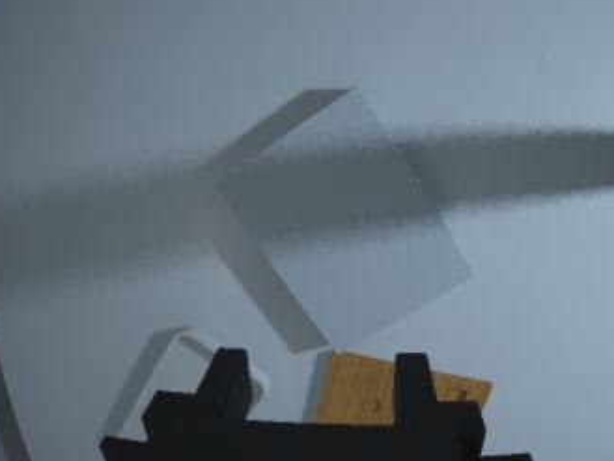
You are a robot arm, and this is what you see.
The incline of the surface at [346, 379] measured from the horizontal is 0 degrees.
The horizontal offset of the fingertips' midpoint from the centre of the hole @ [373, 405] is 21 cm.
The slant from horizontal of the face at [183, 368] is 0 degrees.
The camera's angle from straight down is 15 degrees.
